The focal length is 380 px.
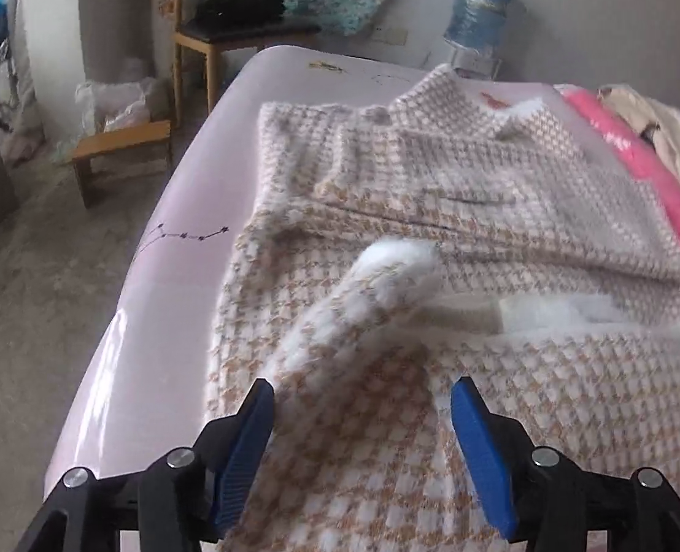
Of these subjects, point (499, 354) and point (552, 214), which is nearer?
point (499, 354)

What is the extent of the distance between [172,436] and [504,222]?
252 mm

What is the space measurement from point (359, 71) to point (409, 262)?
495mm

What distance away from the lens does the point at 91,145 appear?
2.760 feet

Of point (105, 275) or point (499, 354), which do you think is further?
point (105, 275)

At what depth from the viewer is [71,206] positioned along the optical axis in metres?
0.924

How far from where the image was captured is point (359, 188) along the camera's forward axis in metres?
0.254

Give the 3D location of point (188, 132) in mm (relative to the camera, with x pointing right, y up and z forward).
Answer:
(-558, 527, 1239)

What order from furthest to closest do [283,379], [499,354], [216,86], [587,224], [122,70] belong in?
[122,70] → [216,86] → [587,224] → [499,354] → [283,379]

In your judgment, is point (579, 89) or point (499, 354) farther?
point (579, 89)

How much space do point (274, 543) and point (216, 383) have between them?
0.278 ft

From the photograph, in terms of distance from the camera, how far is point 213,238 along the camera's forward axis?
24.9 centimetres

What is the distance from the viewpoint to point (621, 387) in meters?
0.153

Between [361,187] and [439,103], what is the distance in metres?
0.220

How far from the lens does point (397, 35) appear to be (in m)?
1.532

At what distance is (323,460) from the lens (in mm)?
138

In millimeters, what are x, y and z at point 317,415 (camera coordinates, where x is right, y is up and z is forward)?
(-9, -55, 143)

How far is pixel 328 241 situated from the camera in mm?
239

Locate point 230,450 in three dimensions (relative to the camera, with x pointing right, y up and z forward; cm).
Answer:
(-2.6, -4.1, 8.0)

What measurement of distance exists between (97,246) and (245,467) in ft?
3.214

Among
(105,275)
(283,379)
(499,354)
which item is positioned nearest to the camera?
(283,379)

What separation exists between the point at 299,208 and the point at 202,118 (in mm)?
1313

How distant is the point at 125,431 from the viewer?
0.161 m
